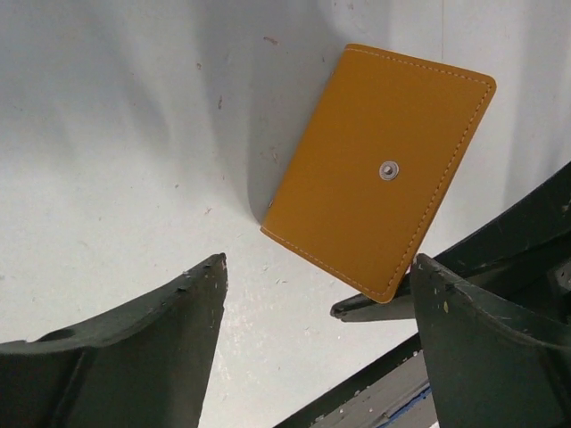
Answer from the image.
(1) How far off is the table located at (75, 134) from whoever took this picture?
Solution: 6.0 inches
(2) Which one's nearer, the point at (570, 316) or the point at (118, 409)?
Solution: the point at (118, 409)
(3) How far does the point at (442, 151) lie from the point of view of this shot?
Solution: 6.0 inches
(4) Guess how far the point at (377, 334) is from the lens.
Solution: 11.6 inches
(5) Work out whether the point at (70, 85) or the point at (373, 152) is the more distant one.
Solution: the point at (373, 152)
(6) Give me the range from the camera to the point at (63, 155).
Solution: 6.0 inches
